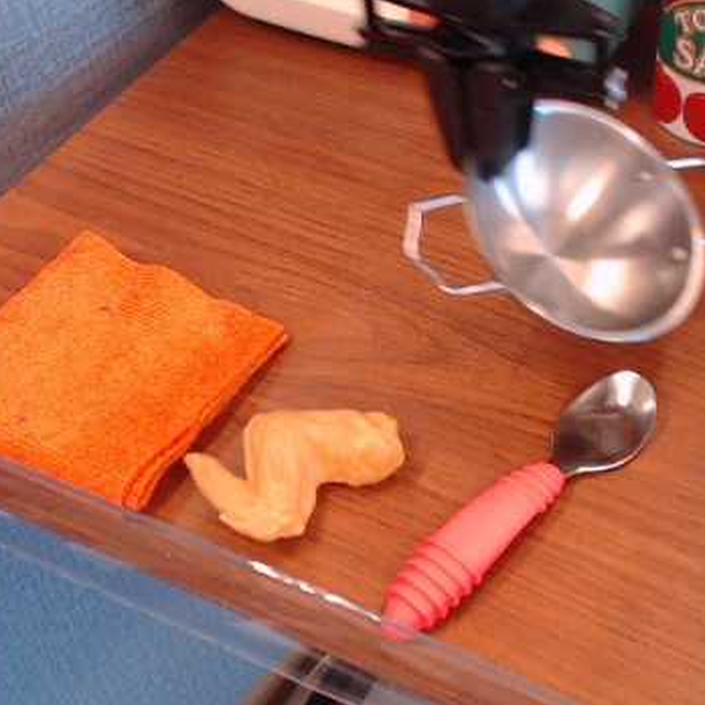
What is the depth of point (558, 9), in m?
0.399
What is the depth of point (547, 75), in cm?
41.1
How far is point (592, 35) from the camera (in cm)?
38.9
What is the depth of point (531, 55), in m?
0.415
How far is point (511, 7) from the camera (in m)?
0.404
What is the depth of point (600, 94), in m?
0.404
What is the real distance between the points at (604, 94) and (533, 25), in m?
0.032
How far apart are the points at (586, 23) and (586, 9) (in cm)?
0.9
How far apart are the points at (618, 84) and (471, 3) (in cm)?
5.5
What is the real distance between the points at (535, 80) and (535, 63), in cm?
0.6
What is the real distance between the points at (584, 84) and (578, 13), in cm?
2.3
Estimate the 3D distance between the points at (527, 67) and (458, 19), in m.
0.028
